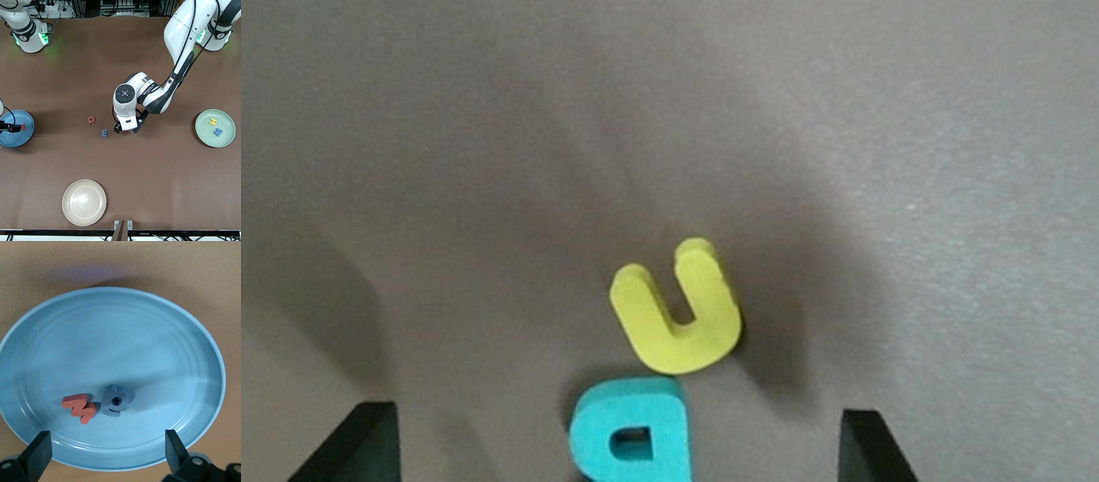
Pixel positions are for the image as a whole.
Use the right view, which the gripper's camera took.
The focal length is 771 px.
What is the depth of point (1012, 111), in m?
0.15
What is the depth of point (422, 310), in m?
0.17
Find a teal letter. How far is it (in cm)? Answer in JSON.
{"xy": [628, 461], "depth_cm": 16.3}
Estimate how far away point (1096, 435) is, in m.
0.17
